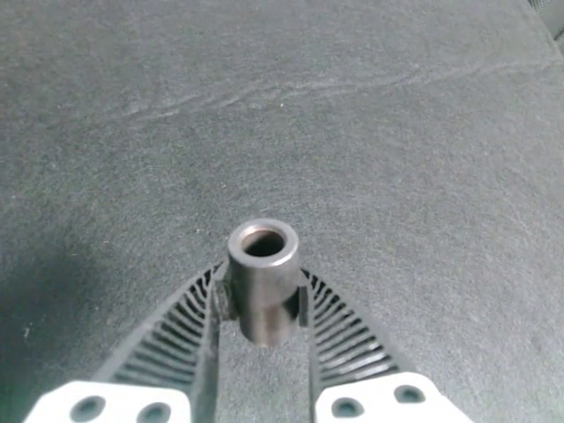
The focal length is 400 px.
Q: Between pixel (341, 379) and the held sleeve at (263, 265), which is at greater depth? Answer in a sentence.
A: Of pixel (341, 379) and the held sleeve at (263, 265), the one sitting further away is the held sleeve at (263, 265).
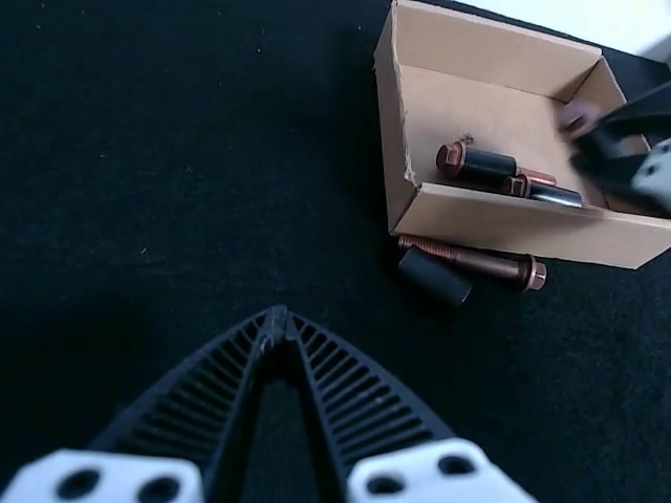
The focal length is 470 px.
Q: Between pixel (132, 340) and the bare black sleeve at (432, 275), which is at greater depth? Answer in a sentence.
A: Of pixel (132, 340) and the bare black sleeve at (432, 275), the one sitting further away is the bare black sleeve at (432, 275).
